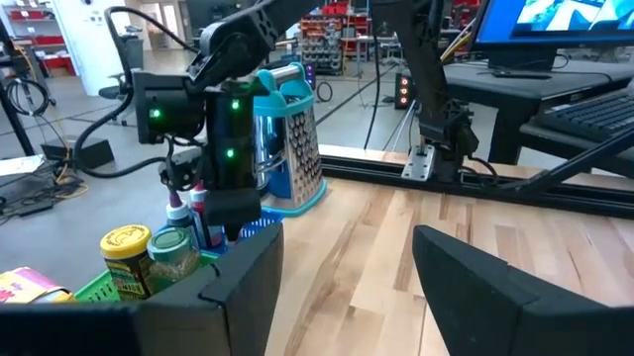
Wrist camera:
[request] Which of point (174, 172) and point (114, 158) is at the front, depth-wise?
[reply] Point (174, 172)
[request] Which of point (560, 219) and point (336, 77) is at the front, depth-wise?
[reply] Point (560, 219)
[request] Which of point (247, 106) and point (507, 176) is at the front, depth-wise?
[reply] Point (247, 106)
